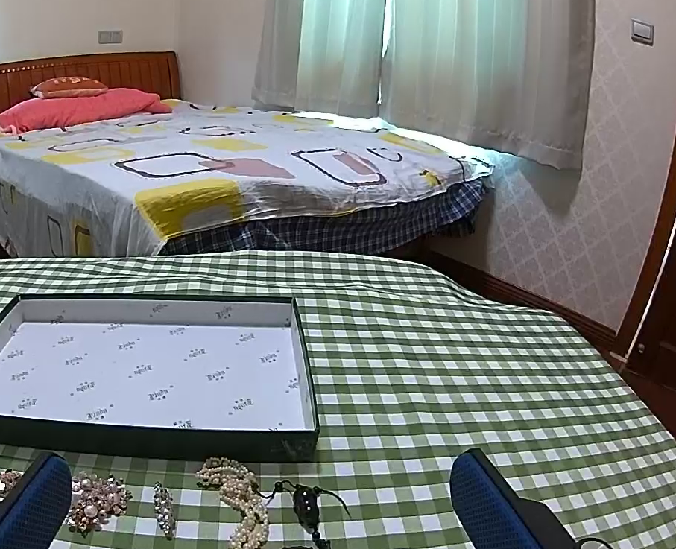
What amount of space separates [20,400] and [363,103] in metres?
1.920

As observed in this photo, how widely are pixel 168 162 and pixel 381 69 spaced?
51.32 inches

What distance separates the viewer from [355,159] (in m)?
1.356

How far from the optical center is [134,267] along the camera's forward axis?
2.113 ft

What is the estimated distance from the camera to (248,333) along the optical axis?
1.612 ft

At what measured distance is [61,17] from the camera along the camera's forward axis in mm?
2098

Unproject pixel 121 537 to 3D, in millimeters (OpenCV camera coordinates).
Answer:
(-139, 173, 242)

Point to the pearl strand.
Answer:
(246, 520)

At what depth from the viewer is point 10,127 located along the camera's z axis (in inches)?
67.06

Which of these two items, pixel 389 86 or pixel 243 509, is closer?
pixel 243 509

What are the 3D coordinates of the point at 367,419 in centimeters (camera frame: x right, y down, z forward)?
(2.9, 12.8, 39.5)

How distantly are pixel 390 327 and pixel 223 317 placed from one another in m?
0.198

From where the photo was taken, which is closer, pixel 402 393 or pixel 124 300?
pixel 402 393

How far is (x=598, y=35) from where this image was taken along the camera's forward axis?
134.6cm

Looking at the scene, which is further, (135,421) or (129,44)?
(129,44)

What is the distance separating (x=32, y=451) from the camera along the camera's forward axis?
0.946ft

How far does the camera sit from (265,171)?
3.293 feet

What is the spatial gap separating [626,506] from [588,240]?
1.513m
